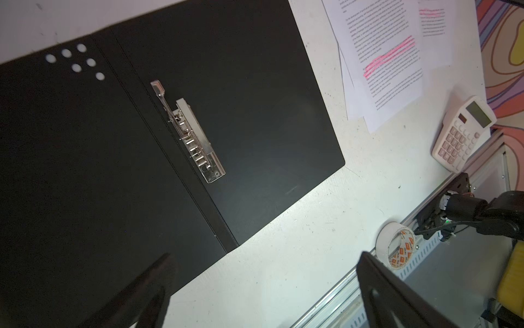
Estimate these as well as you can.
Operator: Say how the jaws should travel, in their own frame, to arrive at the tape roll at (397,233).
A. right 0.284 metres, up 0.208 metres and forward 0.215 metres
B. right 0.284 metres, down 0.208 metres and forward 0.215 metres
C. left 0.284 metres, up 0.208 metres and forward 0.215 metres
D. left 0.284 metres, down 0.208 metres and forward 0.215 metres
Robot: B. right 0.284 metres, down 0.208 metres and forward 0.215 metres
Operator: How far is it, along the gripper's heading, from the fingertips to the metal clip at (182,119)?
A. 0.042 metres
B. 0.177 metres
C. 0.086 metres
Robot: B. 0.177 metres
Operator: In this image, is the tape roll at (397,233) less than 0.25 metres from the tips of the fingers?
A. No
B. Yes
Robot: A. No
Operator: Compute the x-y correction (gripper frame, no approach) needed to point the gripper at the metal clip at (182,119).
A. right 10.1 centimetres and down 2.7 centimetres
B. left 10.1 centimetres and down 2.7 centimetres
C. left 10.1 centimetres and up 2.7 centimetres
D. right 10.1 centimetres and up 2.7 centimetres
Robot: C. left 10.1 centimetres and up 2.7 centimetres
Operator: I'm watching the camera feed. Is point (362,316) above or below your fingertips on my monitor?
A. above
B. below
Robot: B. below
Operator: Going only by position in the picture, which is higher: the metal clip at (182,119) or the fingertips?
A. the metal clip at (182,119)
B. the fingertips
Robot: A. the metal clip at (182,119)
